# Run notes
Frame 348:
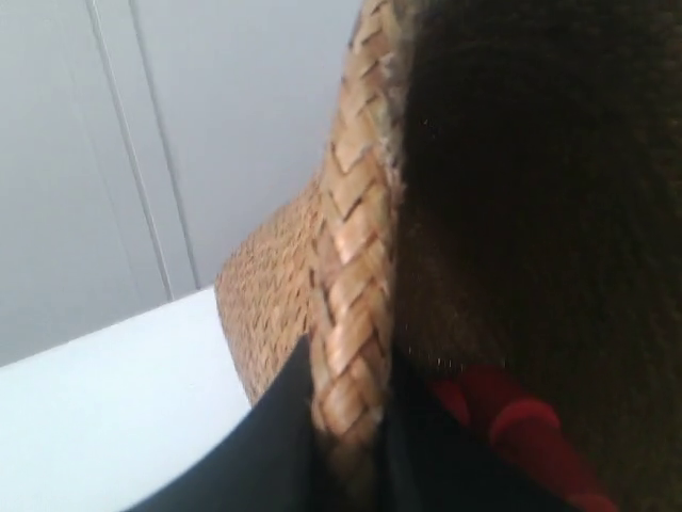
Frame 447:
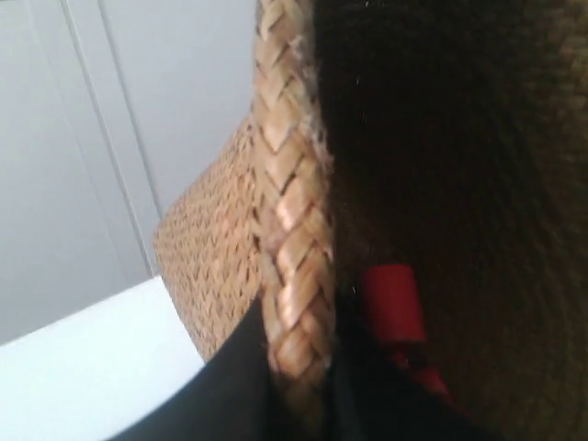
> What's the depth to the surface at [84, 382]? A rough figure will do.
56 cm
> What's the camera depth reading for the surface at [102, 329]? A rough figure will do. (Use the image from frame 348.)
67 cm
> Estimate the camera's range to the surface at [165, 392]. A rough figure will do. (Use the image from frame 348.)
57 cm
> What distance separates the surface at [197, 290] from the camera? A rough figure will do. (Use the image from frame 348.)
73 cm
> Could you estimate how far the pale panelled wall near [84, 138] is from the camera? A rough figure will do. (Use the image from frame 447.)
66 cm
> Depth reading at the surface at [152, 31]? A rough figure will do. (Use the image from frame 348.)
57 cm
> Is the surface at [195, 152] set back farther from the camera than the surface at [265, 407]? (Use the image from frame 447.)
yep
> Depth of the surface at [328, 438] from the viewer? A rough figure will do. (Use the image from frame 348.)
8 cm
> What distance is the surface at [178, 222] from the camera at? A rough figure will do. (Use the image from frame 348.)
69 cm
